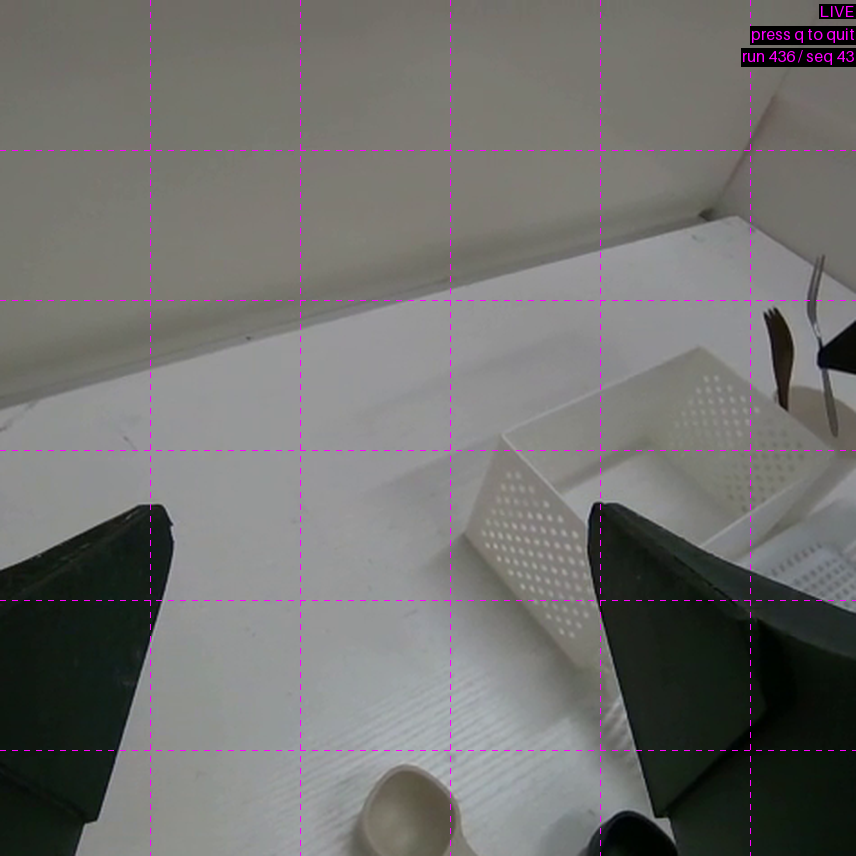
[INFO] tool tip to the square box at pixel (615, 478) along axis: 236 mm
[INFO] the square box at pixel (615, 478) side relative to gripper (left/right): right
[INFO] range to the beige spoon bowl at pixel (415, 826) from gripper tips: 265 mm
